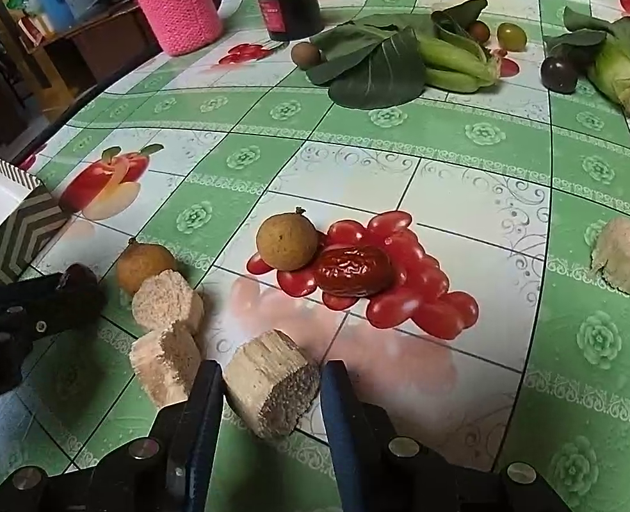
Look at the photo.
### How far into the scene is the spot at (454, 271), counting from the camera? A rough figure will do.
about 6 inches

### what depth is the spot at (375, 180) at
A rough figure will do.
about 7 inches

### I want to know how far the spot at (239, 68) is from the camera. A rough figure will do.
about 13 inches

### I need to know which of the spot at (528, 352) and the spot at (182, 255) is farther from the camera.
the spot at (182, 255)

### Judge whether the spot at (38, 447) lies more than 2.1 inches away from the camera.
yes

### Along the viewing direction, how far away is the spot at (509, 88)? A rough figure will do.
about 9 inches

